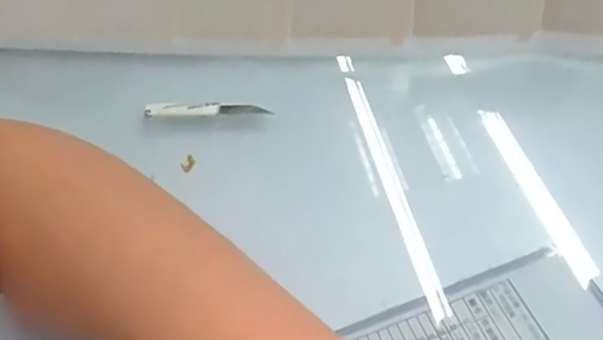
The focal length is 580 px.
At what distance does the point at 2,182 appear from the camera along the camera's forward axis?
232mm

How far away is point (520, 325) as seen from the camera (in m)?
0.271

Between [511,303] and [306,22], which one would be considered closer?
[511,303]

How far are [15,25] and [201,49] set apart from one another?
0.567ft

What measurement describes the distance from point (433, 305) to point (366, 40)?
17.7cm

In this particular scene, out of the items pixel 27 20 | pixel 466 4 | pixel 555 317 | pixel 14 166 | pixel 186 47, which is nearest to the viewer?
pixel 14 166

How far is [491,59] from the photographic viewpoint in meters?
0.374

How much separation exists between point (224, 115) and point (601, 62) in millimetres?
240

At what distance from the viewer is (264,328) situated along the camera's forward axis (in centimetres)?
20.3

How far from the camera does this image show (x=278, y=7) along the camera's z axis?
0.401 m

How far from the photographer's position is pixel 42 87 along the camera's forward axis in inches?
17.19

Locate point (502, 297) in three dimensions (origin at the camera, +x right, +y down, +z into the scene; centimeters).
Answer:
(9.7, 6.1, 28.0)

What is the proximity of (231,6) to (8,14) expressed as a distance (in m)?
0.196

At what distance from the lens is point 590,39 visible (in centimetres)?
36.7

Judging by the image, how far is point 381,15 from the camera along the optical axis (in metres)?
0.384

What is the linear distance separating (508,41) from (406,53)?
66 millimetres

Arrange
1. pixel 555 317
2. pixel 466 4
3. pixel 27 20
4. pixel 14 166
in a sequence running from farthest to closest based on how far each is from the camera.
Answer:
pixel 27 20, pixel 466 4, pixel 555 317, pixel 14 166

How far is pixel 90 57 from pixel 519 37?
0.305 metres

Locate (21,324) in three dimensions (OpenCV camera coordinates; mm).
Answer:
(-130, 72, 270)

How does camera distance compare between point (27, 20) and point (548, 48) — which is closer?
point (548, 48)

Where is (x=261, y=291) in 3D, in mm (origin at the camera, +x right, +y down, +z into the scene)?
(-15, 45, 218)

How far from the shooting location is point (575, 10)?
0.362 metres

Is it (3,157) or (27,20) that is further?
(27,20)
